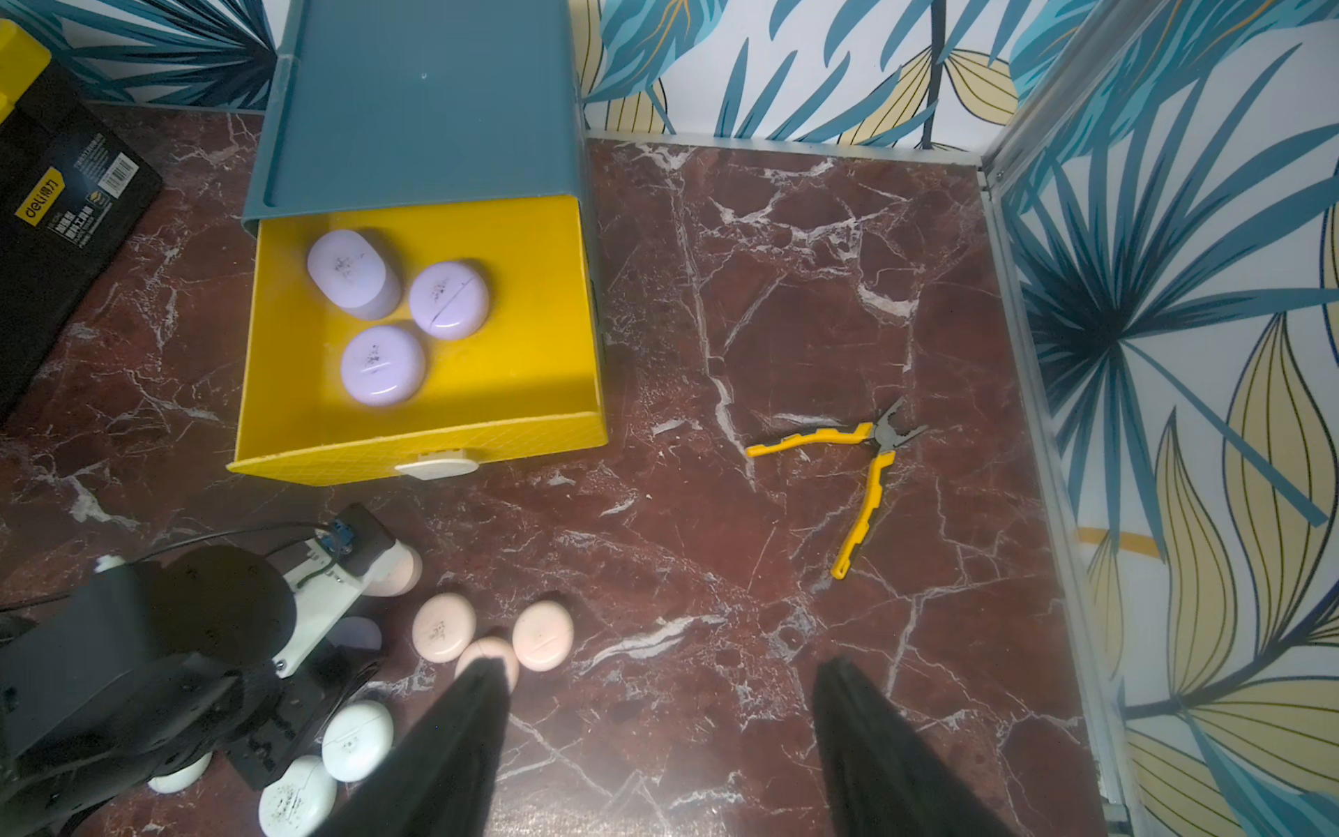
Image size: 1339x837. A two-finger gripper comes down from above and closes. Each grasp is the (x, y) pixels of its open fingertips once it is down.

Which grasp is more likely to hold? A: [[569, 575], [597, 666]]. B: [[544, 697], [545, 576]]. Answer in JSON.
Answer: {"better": "B", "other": "slips"}

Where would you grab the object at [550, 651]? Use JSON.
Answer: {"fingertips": [[534, 590], [554, 681]]}

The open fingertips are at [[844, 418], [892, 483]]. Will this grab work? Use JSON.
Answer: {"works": true}

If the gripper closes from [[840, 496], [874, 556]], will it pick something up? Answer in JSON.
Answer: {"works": true}

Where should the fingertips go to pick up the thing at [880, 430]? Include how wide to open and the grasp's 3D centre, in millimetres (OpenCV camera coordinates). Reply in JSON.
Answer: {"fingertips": [[817, 416], [888, 487]], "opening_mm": 89, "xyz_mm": [189, 36, 455]}

